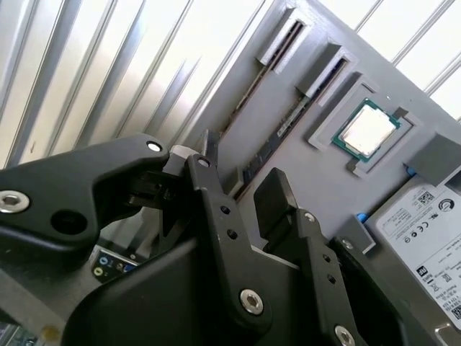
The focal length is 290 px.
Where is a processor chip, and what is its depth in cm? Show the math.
Location: (370, 126)
Edge pixels: (349, 151), (383, 111)
Size in pixels = sqrt((383 - 349)^2 + (151 - 111)^2) = 52 px
Physical size ≈ 3.6 cm
Depth = focal length * physical size / size in pixels = 290 * 3.6 / 52 = 20.1 cm
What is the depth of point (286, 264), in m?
0.091
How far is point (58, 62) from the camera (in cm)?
19.5
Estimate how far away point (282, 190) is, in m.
0.145
